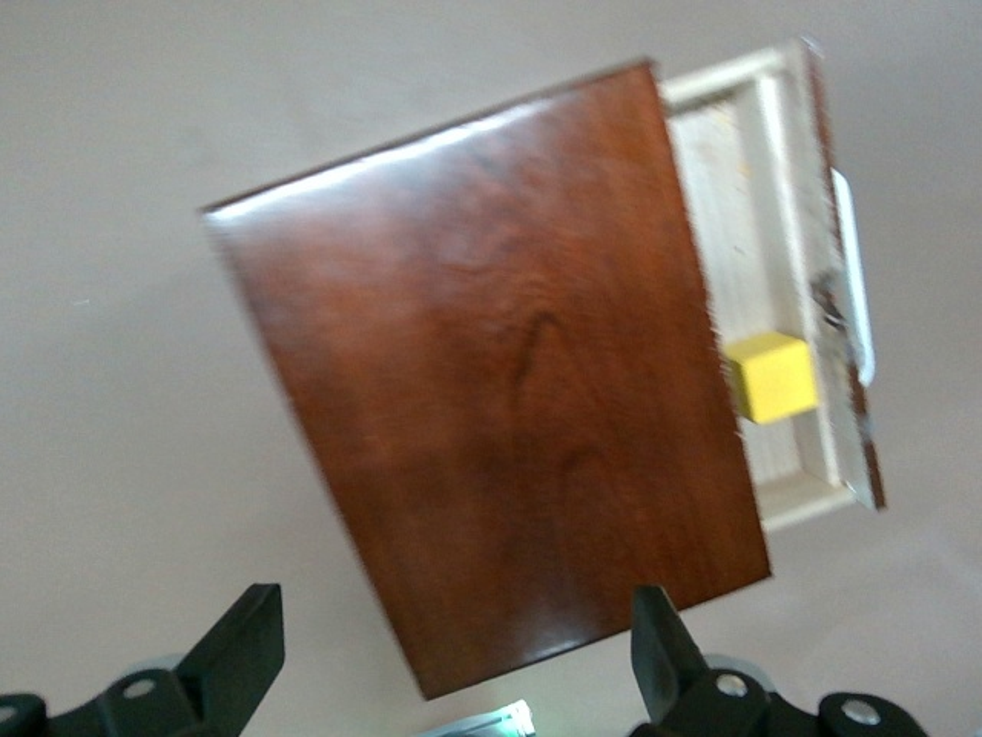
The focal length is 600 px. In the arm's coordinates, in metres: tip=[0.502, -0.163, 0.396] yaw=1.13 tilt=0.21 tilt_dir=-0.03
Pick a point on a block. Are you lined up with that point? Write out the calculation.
Block: pixel (772, 372)
Spot straight below the gripper: (449, 390)
Gap right in the image ≈ 0.229 m
Gap up in the image ≈ -0.011 m (measured in the arm's xy plane; from this camera angle, the point appears above the landing spot)
Image right, in the arm's axes = (cos(yaw), sin(yaw)) = (cos(1.13), sin(1.13)) = (0.427, 0.904)
Image up, in the arm's axes = (-sin(yaw), cos(yaw)) = (-0.904, 0.427)
Move = gap right * image right + gap up * image up = 0.229 * (0.427, 0.904) + (-0.011) * (-0.904, 0.427) = (0.108, 0.202) m
Goal = tip + move = (0.502, -0.163) + (0.108, 0.202) = (0.610, 0.039) m
Distance to move = sqrt(0.108^2 + 0.202^2) = 0.229 m
Lined up (within 0.02 m)? 0.229 >= 0.02, so no
